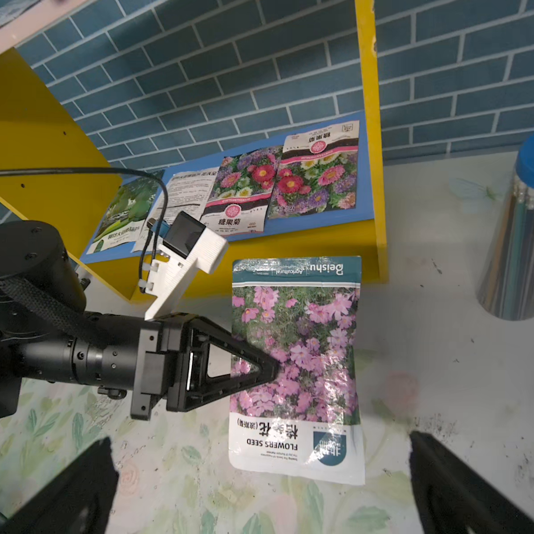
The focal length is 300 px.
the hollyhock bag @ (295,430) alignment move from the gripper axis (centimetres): right 3.2, down 12.1
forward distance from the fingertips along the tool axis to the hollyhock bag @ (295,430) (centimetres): 10.0
